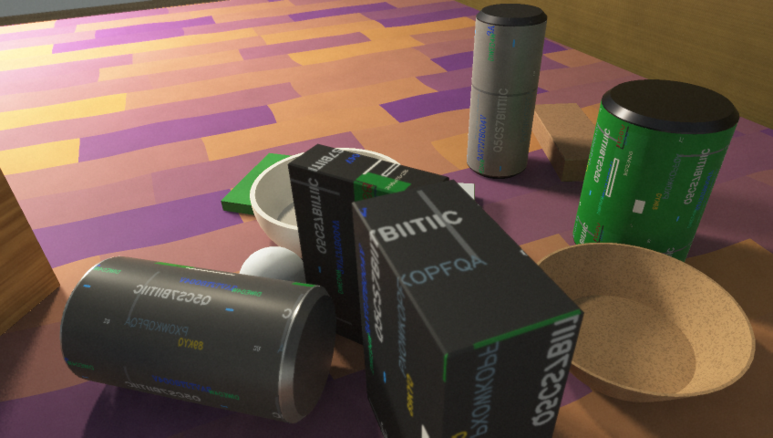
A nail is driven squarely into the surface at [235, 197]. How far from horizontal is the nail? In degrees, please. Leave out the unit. 89
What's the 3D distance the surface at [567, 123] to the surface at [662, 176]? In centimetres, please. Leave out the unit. 20.4
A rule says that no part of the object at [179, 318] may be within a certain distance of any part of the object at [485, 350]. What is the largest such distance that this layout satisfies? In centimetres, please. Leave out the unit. 2.3
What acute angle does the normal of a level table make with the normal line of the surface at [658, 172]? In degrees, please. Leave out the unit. 90
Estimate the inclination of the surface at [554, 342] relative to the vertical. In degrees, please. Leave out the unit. 0
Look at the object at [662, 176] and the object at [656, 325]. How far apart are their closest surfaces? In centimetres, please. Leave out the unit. 0.6
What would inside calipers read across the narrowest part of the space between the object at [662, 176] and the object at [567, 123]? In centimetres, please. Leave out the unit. 5.4
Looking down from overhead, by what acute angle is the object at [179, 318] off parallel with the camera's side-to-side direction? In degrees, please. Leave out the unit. 14
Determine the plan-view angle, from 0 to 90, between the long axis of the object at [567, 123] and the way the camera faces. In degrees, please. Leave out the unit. 0
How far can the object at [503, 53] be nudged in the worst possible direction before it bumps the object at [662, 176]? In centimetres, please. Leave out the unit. 7.7
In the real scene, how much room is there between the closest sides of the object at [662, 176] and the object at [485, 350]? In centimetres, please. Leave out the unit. 13.8
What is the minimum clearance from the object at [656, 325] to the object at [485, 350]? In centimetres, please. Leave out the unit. 4.3
